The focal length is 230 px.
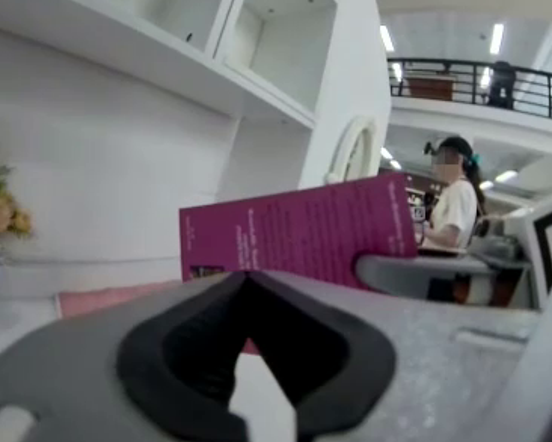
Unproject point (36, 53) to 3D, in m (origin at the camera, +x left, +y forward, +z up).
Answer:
(0.395, 0.179, 0.255)

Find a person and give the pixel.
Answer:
[451,207]

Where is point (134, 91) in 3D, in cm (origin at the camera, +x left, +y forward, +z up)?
(28.6, 35.4, 25.6)

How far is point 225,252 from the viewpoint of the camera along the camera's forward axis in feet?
0.722

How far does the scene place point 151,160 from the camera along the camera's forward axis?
1.481 ft

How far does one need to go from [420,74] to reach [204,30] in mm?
4389

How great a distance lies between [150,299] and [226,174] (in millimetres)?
571

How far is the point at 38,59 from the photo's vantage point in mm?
187

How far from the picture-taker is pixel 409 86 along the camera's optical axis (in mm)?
3201

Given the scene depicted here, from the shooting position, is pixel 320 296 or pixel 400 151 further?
pixel 400 151

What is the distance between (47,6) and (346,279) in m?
0.399

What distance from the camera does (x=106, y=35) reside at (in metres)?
0.162

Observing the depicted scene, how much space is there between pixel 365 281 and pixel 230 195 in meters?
0.490

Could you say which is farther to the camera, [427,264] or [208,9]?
[208,9]

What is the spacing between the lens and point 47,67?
206 mm

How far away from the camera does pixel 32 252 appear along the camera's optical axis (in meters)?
0.318

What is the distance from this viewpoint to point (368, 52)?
120.7 cm

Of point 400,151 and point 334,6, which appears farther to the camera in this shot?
point 400,151
